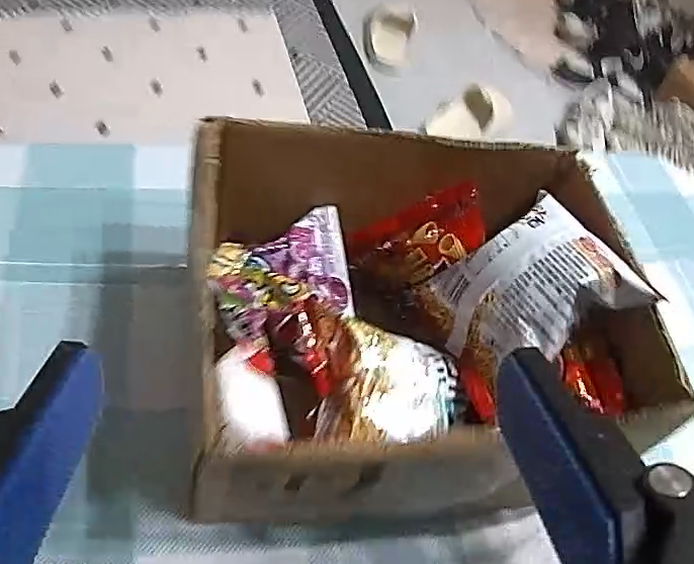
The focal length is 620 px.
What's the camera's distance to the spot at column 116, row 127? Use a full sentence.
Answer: From the lens, the spot at column 116, row 127 is about 1239 mm away.
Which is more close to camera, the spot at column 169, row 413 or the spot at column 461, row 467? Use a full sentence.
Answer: Comparing how far the spot at column 169, row 413 and the spot at column 461, row 467 are from the camera, the nearer is the spot at column 461, row 467.
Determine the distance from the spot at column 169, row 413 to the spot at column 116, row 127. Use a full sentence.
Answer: A straight line from the spot at column 169, row 413 to the spot at column 116, row 127 would be 1066 mm long.
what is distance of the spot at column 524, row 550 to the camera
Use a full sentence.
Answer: The spot at column 524, row 550 sits 322 mm from the camera.
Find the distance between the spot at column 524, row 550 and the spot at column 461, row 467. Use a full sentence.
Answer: The direct distance between the spot at column 524, row 550 and the spot at column 461, row 467 works out to 111 mm.
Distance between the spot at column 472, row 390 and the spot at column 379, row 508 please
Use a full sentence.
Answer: The Euclidean distance from the spot at column 472, row 390 to the spot at column 379, row 508 measures 77 mm.
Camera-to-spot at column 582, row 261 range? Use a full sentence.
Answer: From the viewpoint of this photo, the spot at column 582, row 261 is 286 mm away.
